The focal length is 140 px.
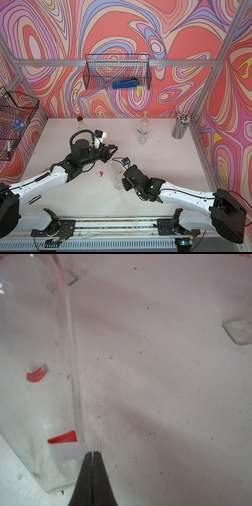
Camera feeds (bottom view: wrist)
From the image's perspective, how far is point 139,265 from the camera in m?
0.370

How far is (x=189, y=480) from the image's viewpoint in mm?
202

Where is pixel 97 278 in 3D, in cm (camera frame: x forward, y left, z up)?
(33.5, 7.2, 23.0)

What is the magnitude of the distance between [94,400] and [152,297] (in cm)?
25.2

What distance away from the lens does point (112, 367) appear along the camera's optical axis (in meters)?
0.248

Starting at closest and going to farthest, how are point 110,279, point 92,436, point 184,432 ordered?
point 92,436
point 184,432
point 110,279

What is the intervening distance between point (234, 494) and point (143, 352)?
21.1 cm

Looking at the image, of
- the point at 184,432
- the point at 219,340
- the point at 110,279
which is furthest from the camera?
the point at 110,279

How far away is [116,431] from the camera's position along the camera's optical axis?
0.208 meters

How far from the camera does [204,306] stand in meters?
0.333

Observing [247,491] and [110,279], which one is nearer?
[247,491]

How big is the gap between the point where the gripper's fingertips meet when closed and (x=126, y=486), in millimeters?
122

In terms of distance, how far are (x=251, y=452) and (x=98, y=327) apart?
292 millimetres

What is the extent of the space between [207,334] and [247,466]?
0.200 metres

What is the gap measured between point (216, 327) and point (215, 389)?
12.4cm

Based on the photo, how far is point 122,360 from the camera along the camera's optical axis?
257 millimetres

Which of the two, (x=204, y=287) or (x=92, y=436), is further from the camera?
(x=204, y=287)

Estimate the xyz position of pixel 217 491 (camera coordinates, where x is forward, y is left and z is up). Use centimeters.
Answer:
(20.4, -10.8, -12.8)

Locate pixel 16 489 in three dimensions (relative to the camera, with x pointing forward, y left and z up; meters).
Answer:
(0.158, 0.143, -0.135)

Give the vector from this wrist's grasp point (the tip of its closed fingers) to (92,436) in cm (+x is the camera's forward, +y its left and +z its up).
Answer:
(10.7, 2.8, -2.6)

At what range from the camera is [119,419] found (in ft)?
0.707

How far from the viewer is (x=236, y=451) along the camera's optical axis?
22.8cm

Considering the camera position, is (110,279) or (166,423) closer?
(166,423)

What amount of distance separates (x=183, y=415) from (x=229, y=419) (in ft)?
0.207

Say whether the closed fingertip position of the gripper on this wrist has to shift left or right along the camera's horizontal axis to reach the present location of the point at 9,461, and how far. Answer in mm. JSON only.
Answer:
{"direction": "left", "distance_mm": 141}

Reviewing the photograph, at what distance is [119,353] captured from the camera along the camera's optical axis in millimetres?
261

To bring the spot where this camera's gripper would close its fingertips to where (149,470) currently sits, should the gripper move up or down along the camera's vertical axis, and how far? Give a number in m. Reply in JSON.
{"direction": "down", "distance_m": 0.061}
